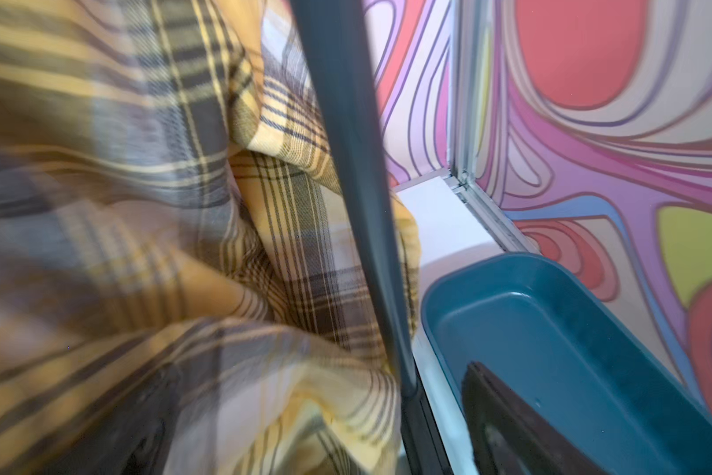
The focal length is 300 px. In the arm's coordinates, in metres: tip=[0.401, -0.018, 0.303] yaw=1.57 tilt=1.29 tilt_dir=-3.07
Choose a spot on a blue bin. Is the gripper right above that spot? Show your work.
Blue bin: pixel (556, 335)
Spot straight below the gripper: below the picture
Error right in the picture ≈ 0.200 m
Error up in the picture ≈ 0.124 m
Picture right, in the arm's axes = (cos(yaw), sin(yaw)) = (cos(1.57), sin(1.57)) = (0.001, 1.000)
Picture up, in the arm's axes = (-sin(yaw), cos(yaw)) = (-1.000, 0.001)
Move = error right × picture right + error up × picture up = 0.200 × (0.001, 1.000) + 0.124 × (-1.000, 0.001) = (-0.124, 0.200) m
Goal = tip + move = (0.401, -0.018) + (-0.124, 0.200) = (0.277, 0.182) m
Distance to move = √((-0.124)² + 0.200²) = 0.235 m
Lined up (within 0.02 m)? 0.235 ≥ 0.02, so no
